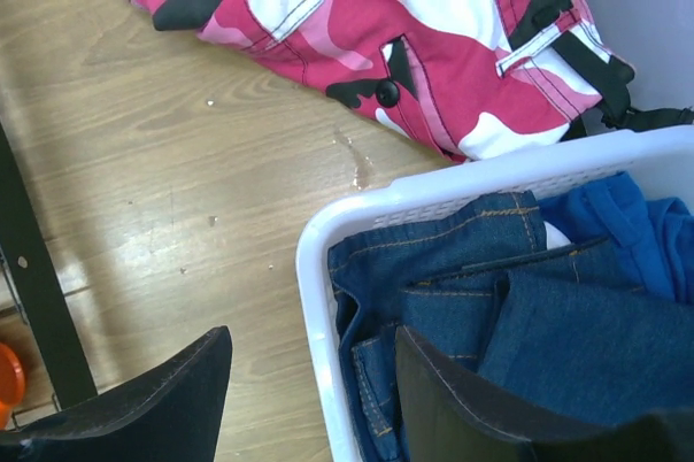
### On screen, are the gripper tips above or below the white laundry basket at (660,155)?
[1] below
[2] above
1

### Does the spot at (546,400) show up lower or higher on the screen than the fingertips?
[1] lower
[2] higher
1

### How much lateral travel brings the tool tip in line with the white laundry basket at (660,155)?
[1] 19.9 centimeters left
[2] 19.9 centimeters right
2

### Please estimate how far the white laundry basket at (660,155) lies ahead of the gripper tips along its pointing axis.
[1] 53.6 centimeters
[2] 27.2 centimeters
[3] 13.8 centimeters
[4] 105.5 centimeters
3

